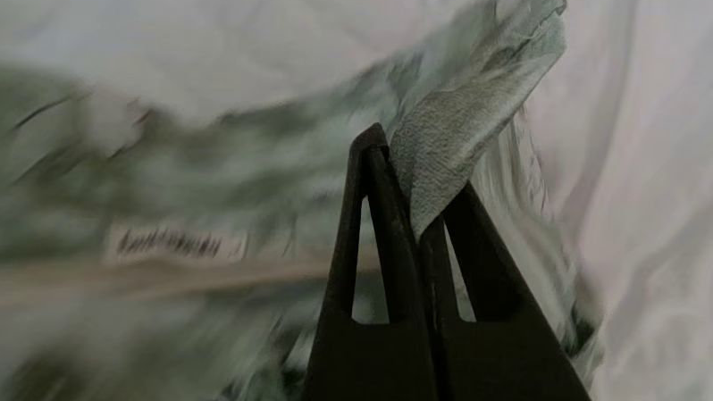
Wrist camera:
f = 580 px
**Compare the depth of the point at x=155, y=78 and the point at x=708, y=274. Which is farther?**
point at x=155, y=78

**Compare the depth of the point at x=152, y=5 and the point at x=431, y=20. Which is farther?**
point at x=152, y=5

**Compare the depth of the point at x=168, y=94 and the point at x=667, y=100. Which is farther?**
point at x=168, y=94

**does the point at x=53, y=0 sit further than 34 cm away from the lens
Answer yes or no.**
yes

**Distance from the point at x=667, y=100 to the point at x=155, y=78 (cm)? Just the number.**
42.0

